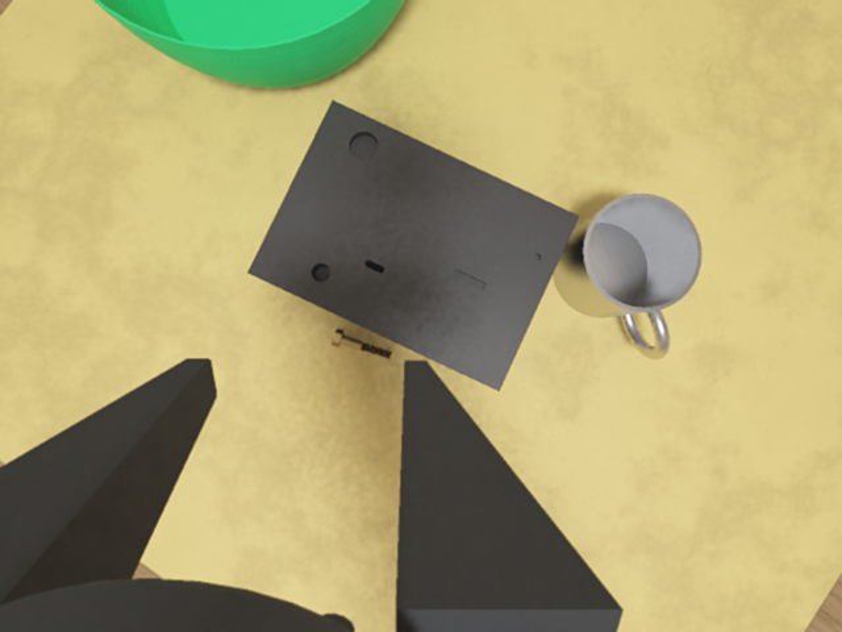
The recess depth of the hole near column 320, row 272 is 1.8 centimetres.
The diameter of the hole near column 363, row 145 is 2.1 centimetres.
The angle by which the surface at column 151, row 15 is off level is 66 deg.
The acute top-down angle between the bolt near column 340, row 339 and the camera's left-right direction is 18 deg.
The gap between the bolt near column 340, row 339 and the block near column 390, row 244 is 0.7 centimetres.
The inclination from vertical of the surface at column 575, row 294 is 0 deg.
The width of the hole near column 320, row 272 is 1.3 centimetres.
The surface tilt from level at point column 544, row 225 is 0 deg.
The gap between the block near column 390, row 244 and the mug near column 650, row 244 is 0.6 centimetres.
